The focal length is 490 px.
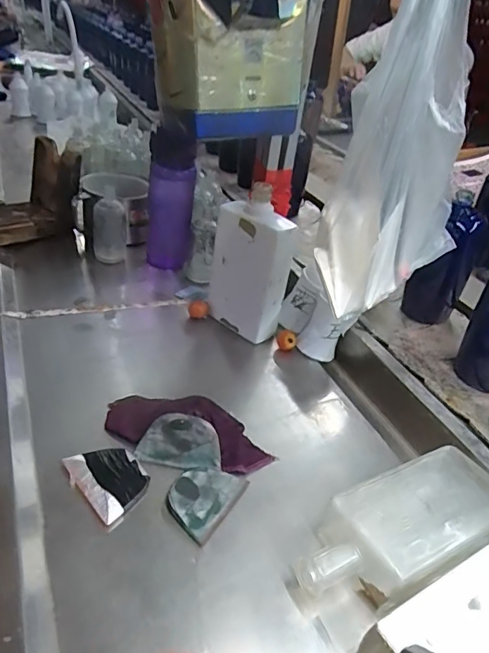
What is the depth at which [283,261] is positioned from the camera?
0.649 meters

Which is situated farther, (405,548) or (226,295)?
(226,295)

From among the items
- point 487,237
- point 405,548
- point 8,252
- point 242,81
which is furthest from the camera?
point 487,237

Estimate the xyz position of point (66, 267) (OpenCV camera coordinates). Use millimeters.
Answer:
(-301, -99, 824)

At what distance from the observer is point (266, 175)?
2.222 feet

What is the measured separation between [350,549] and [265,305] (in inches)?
13.89

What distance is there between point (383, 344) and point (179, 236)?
386 millimetres

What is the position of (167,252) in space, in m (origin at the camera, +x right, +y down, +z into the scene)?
(-0.136, -0.131, 0.871)

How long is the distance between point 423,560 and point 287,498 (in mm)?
135

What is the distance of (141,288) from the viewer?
2.687ft

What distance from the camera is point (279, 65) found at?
0.560 m

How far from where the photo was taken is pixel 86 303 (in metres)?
0.733

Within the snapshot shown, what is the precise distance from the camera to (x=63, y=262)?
2.731ft

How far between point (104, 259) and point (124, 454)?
0.445 meters

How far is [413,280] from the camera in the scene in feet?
2.462

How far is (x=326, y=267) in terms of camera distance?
502 millimetres

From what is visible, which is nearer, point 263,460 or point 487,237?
point 263,460

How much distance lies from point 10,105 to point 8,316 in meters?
1.196

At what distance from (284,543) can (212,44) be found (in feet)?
1.641

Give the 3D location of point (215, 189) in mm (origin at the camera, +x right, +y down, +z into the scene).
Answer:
(-55, -260, 945)

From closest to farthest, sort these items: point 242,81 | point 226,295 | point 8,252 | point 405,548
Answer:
1. point 405,548
2. point 242,81
3. point 226,295
4. point 8,252

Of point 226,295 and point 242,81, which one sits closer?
point 242,81

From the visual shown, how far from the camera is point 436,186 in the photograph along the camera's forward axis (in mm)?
491
